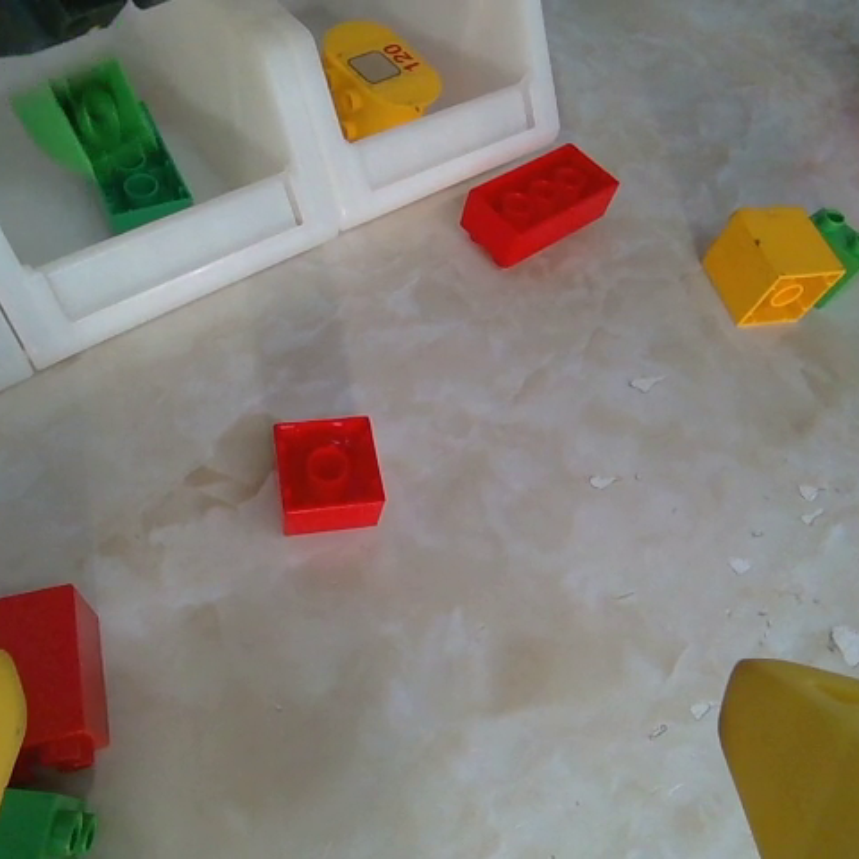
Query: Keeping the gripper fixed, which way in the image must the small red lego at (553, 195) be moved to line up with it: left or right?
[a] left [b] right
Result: a
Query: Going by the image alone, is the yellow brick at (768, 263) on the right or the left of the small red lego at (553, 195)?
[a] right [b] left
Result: a
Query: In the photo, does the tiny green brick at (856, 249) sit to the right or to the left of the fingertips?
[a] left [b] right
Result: b
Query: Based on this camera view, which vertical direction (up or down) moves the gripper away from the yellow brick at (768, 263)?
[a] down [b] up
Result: a
